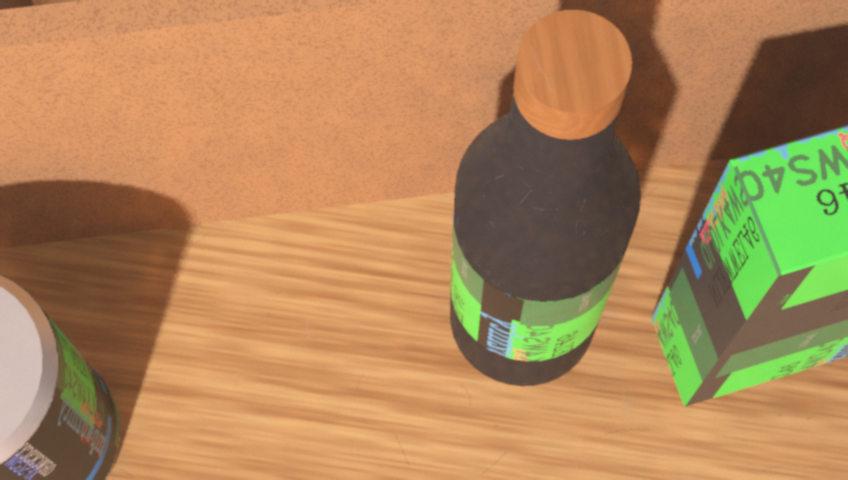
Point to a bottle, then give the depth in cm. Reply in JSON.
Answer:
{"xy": [545, 206], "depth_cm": 43.0}

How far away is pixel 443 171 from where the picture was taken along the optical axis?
59.2cm

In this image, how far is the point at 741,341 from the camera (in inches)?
19.56

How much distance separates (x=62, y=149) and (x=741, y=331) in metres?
0.248

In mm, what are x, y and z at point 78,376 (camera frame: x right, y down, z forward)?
(-122, 48, 512)

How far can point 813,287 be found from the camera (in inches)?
17.85

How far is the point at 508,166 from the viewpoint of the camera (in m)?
0.429

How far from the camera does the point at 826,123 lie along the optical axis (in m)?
0.598

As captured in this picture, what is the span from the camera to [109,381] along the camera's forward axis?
589mm

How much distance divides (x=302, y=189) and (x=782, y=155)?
220mm

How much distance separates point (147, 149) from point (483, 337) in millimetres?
142

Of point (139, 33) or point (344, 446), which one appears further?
point (344, 446)

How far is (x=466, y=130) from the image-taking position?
1.825ft

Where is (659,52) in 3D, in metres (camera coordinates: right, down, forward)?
(0.083, -0.066, 0.514)

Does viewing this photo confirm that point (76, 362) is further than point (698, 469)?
No

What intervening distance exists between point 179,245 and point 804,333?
25.7cm

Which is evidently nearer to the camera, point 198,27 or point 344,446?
point 198,27

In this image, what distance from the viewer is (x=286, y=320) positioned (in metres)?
0.597
